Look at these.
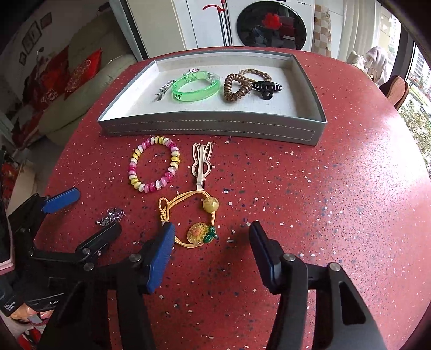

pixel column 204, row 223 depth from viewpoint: 13.8 cm
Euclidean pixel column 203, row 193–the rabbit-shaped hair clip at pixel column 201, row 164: 3.4 cm
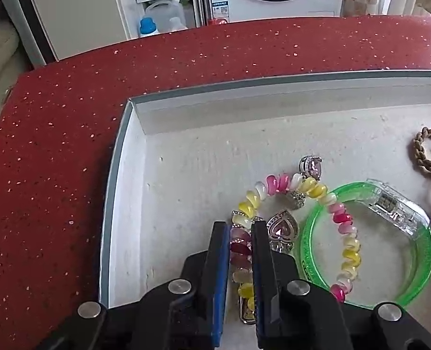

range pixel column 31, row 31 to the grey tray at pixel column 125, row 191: 87.6 cm
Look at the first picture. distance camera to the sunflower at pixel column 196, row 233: 12.5 cm
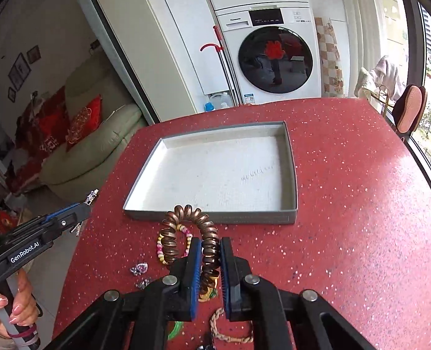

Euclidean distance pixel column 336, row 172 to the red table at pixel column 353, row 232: 11.4 cm
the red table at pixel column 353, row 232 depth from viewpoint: 20.5 cm
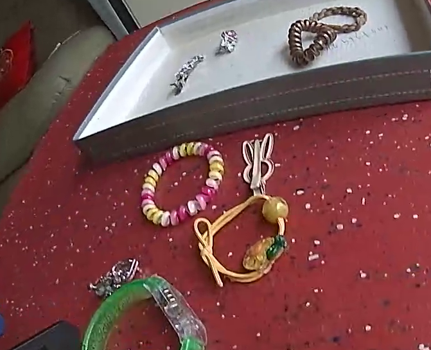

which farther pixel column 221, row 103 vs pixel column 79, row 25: pixel column 79, row 25
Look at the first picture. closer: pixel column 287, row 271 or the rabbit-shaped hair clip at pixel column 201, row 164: pixel column 287, row 271
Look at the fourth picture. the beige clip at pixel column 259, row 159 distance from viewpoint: 24.5 cm
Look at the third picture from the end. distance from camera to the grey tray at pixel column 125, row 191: 16.0 cm
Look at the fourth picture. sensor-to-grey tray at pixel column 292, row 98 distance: 24.7 cm
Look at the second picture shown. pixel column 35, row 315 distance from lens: 14.4 cm
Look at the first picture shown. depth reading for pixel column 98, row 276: 6.2 cm
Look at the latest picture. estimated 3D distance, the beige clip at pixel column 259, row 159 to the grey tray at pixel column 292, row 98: 4.5 cm
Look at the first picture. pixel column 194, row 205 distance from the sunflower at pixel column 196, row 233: 2.9 cm
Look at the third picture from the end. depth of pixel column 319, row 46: 25.8 cm
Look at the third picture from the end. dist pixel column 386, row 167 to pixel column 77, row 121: 24.4 cm
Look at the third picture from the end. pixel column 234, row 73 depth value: 24.2 cm
